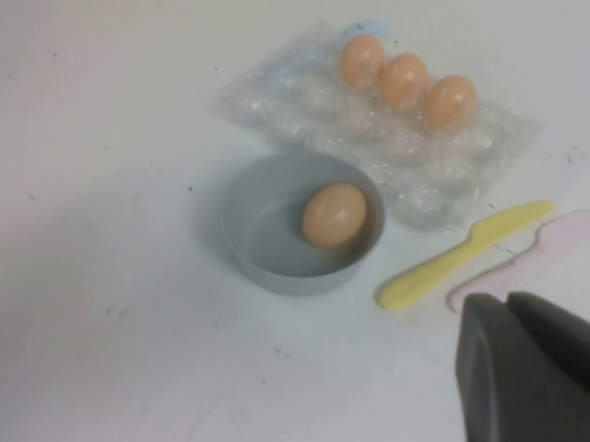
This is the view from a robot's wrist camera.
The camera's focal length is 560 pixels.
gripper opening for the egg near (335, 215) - 5 cm
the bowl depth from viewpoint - 45 cm
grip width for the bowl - 12 cm
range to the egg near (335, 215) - 40 cm
